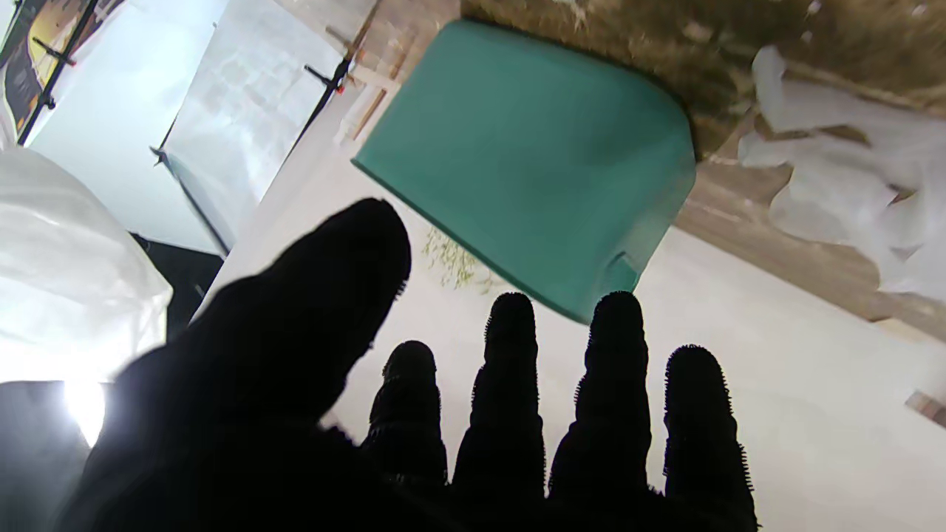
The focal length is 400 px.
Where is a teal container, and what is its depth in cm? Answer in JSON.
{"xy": [530, 142], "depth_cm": 25.3}
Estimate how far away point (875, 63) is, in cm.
14.3
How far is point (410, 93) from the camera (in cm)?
31.5
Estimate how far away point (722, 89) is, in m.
0.210
